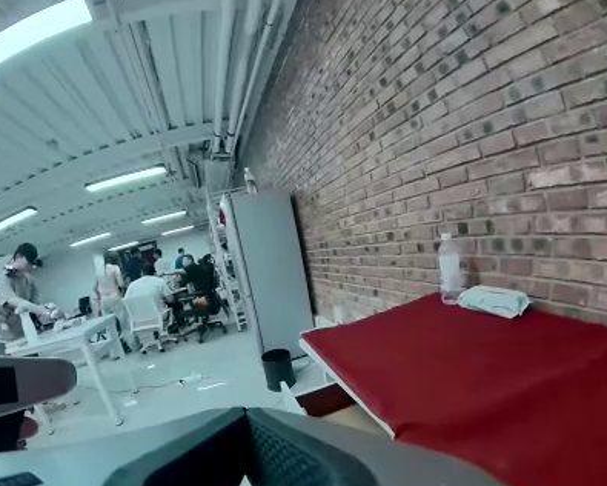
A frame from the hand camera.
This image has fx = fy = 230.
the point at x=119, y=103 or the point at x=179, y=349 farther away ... The point at x=179, y=349
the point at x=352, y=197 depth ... 1.3 m
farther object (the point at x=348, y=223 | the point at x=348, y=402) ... The point at x=348, y=223
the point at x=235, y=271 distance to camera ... 2.1 m
